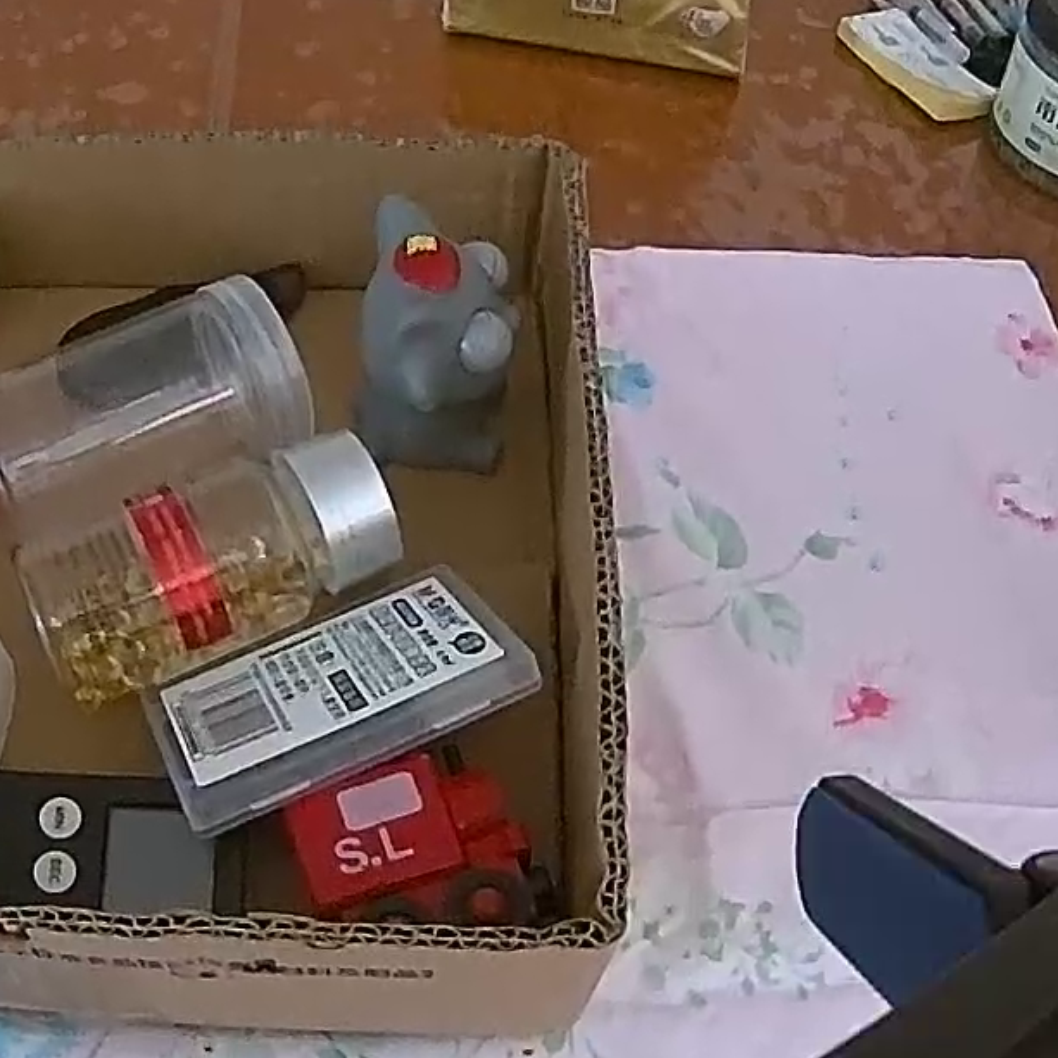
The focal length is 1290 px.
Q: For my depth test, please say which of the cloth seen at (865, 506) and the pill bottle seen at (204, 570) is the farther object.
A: Looks like the cloth.
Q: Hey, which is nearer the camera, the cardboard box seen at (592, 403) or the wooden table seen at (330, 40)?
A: The cardboard box is closest.
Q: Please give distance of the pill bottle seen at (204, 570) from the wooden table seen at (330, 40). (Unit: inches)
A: Roughly 12.8 inches.
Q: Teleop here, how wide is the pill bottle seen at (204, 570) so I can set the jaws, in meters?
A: Approximately 0.043 meters.
